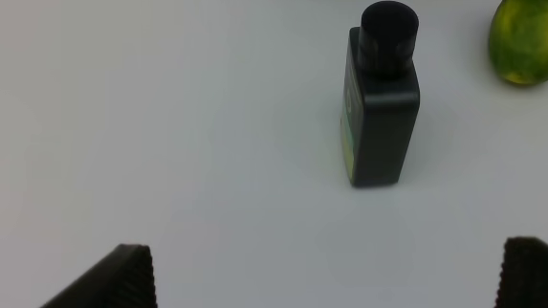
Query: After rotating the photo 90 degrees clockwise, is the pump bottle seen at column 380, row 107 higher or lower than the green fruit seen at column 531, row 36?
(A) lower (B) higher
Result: B
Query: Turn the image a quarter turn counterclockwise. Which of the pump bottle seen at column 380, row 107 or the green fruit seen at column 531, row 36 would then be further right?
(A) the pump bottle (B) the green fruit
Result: A
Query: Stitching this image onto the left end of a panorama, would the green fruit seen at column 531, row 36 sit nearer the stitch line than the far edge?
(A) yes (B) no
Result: A
